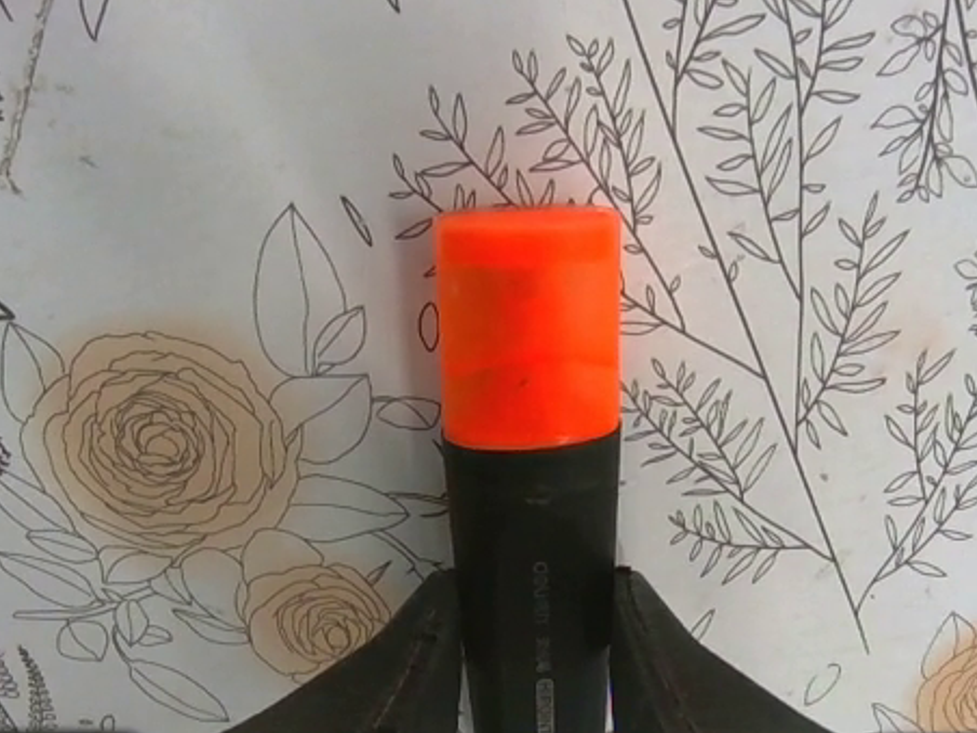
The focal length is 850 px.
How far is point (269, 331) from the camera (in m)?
0.13
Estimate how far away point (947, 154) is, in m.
0.13
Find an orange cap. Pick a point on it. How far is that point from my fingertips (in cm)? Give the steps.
Where the fingertips would meet: at (537, 590), depth ≈ 14.9 cm
Orange cap: at (528, 275), depth ≈ 11.3 cm
Ahead = object depth - fingertip depth = 11.3 - 14.9 = -3.6 cm
Right of the fingertips ≈ -0.1 cm
Down from the fingertips ≈ -4.6 cm
Distance = sqrt(ahead^2 + right^2 + down^2) = sqrt((-3.6)^2 + (-0.1)^2 + (-4.6)^2) = 5.8 cm
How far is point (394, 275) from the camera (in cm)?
12.8
